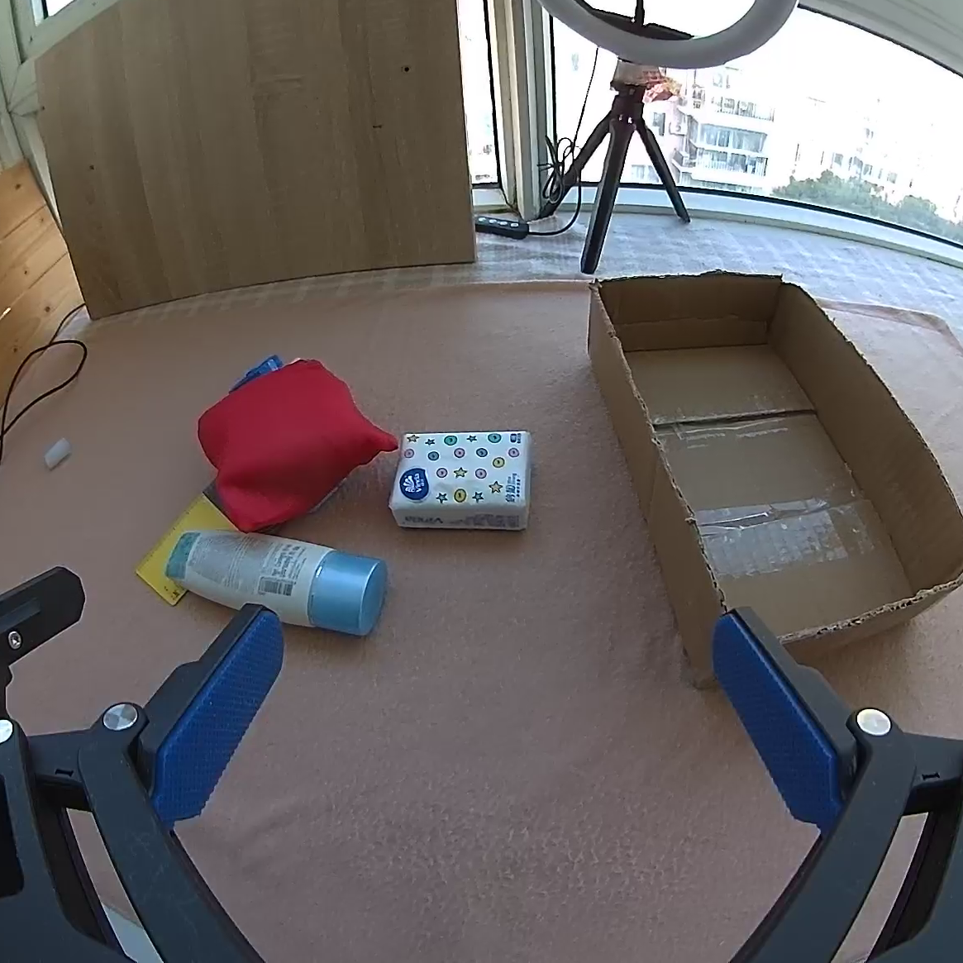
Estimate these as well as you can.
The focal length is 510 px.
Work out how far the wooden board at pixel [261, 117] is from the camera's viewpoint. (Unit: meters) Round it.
I'd estimate 0.39 meters.
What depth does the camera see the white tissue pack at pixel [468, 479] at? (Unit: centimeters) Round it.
The camera is 28 centimeters from the white tissue pack at pixel [468, 479].
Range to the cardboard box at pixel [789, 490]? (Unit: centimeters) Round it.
28 centimeters from the camera.
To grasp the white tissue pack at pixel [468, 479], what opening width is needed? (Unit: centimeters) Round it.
About 8 centimeters.
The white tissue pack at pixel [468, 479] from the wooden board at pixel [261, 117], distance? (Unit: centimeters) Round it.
43 centimeters
